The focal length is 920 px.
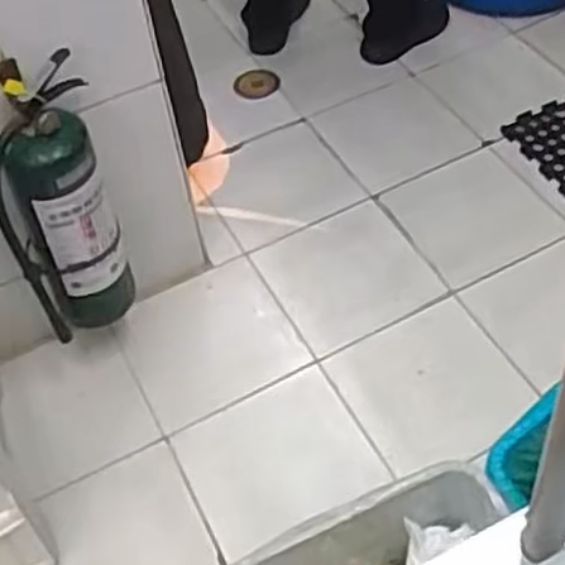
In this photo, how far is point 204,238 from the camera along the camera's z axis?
179.2cm

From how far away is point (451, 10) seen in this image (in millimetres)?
2169

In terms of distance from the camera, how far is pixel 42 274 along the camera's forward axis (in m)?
1.47

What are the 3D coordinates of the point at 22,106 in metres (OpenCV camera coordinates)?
(-0.368, -0.249, 1.289)

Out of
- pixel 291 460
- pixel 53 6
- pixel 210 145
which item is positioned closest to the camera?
pixel 53 6

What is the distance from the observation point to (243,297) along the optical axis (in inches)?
68.88

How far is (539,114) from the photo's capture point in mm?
1985

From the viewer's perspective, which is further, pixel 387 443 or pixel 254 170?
pixel 254 170

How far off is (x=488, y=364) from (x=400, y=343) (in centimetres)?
16.1

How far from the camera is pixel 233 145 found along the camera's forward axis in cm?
200.7

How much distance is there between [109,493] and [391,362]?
0.53 meters

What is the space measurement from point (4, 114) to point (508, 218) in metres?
1.01

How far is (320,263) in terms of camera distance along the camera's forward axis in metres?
1.81

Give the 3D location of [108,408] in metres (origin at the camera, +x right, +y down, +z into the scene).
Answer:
(-0.304, 0.217, 1.645)

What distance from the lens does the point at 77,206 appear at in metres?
1.38

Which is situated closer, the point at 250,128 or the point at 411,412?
the point at 411,412

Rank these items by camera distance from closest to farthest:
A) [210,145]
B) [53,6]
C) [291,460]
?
[53,6] < [291,460] < [210,145]

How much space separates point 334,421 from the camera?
162.7 cm

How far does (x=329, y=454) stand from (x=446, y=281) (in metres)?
0.39

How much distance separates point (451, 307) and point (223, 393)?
44.4 cm

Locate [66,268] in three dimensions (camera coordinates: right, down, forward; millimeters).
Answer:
(-338, -23, 1451)

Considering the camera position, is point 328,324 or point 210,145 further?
point 210,145

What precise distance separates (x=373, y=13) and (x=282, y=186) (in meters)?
0.59
